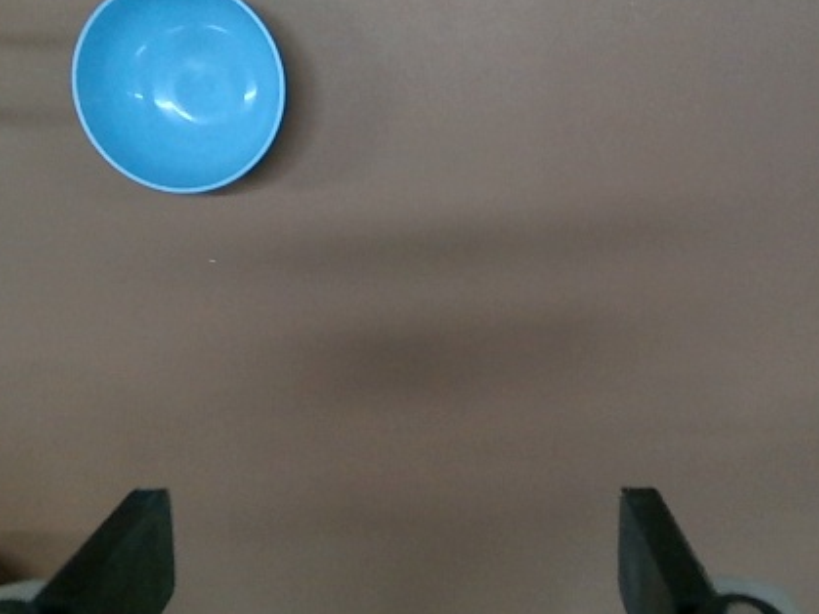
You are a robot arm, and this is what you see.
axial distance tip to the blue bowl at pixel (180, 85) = 36.1 centimeters
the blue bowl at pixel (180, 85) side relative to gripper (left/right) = left
